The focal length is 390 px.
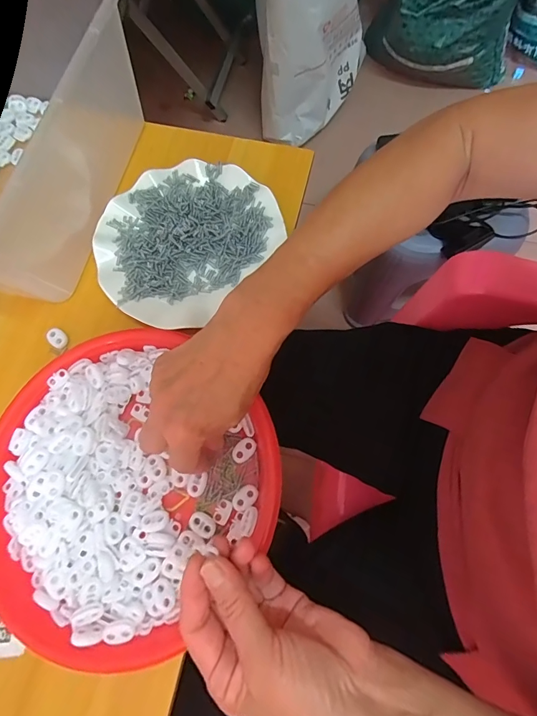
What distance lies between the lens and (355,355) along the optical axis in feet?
1.63

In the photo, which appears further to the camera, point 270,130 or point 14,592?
point 270,130

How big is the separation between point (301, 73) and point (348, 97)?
0.749 ft

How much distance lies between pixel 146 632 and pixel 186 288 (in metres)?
0.27

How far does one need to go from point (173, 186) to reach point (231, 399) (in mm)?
251

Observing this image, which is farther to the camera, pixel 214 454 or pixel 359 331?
pixel 359 331

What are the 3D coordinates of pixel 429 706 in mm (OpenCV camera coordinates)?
(89, 187, 244)

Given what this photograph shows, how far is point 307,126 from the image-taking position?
0.88 m

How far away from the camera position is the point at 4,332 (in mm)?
384

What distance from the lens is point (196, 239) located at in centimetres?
37.6

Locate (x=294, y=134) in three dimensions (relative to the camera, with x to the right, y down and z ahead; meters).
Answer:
(0.064, -0.564, 0.896)

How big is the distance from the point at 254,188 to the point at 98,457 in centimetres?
28.8

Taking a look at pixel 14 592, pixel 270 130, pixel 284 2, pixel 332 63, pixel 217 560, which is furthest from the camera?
pixel 270 130

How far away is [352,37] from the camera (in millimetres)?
786

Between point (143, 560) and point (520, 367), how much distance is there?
1.132 ft

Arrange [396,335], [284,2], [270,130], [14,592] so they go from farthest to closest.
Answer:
1. [270,130]
2. [284,2]
3. [396,335]
4. [14,592]

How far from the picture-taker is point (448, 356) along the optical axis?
1.517ft

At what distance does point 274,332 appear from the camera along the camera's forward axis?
267 millimetres

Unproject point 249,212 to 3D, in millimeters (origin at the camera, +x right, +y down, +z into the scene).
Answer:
(-19, -152, 380)

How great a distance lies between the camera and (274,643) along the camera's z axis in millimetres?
239

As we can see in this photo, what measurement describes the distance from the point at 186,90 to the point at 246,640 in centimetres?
116.8

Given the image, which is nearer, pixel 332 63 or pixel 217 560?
pixel 217 560

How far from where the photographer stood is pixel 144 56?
0.90m
